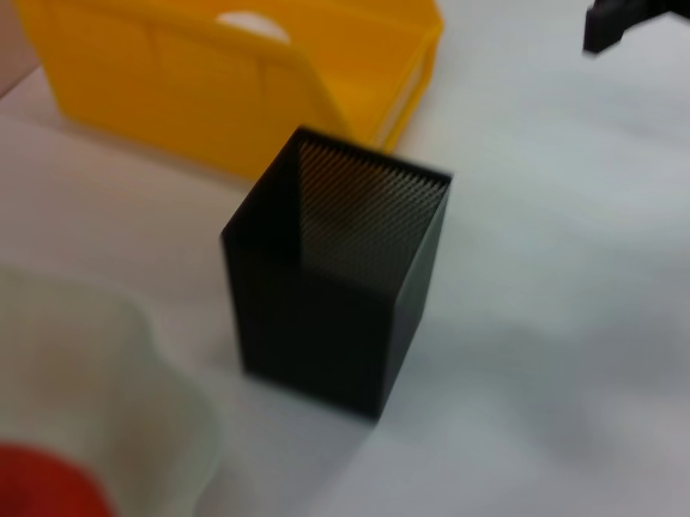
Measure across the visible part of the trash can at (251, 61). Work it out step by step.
True span ≈ 23.4 cm
Edges: (41, 61), (435, 61)
Apparent span = 435 − 41 = 394 px
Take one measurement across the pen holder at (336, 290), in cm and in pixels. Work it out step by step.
True span ≈ 11.8 cm
Edges: (286, 387), (362, 148)
Apparent span = √((362 − 286)² + (387 − 148)²) = 251 px
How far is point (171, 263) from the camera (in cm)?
40.3
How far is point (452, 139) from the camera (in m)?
0.492
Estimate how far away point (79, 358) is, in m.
0.320
